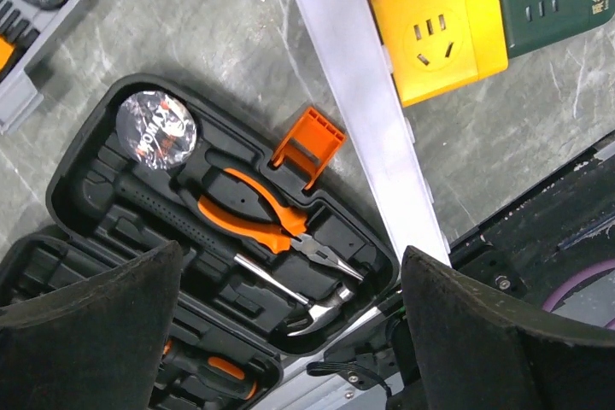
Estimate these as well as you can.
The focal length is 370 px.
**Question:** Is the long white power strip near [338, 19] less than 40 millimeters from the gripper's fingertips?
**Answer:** nope

